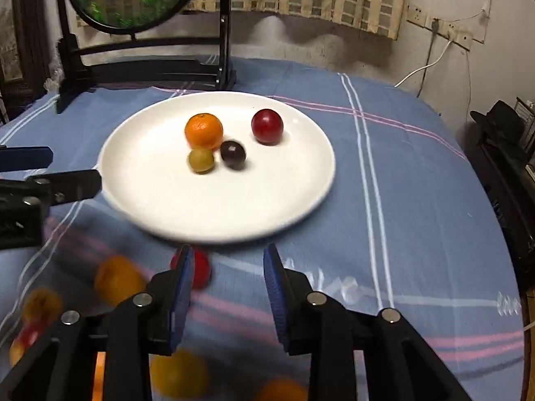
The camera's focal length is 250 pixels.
Exchanging the red apple at (266, 121) with the small orange fruit at (119, 280), does the small orange fruit at (119, 280) travel toward the image's left or right side? Right.
If the small orange fruit at (119, 280) were shoved to the left across the picture, would it head toward the middle or the edge? The edge.
Which direction, left or right, would a camera pan that heads away from the white plate at (148, 180)? Right.
To get the red apple at (266, 121) sharp after focusing on the small orange fruit at (119, 280), would the focus have to move closer in? No.
